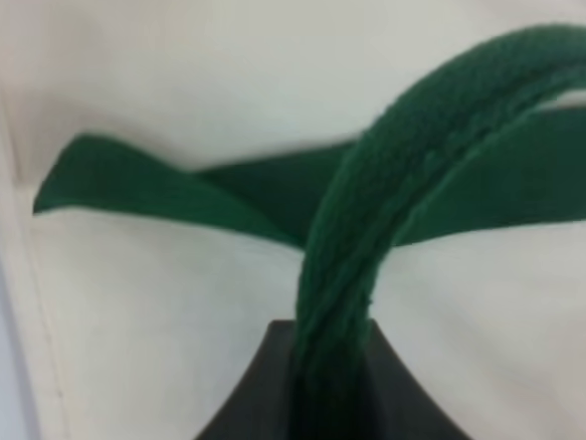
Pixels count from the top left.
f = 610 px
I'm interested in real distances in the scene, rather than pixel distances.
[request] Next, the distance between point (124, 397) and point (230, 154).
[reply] 113 millimetres
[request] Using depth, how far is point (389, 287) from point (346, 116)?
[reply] 72 millimetres
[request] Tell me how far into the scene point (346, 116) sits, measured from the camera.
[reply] 228 millimetres
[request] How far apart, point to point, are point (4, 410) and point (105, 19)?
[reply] 163 millimetres
